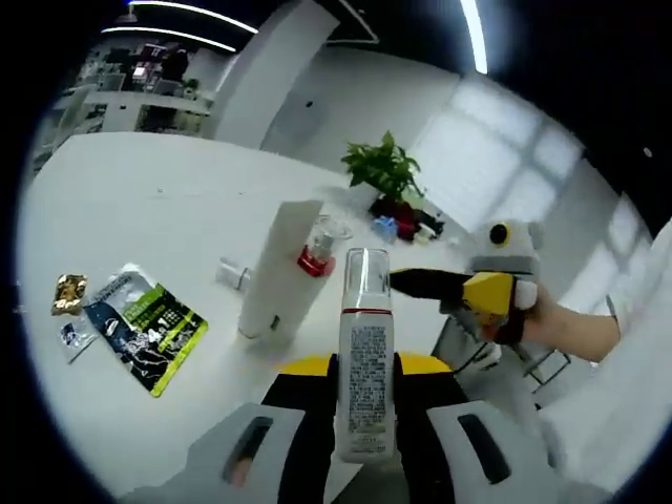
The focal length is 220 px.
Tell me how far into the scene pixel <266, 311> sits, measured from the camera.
0.206 m.
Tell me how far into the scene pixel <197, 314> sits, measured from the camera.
0.212 m.
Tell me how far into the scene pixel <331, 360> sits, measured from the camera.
0.103 m.
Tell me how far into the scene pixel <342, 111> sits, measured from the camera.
2.398 m.
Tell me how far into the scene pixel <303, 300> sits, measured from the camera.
0.229 m.
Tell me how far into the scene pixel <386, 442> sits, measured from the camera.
0.080 m.
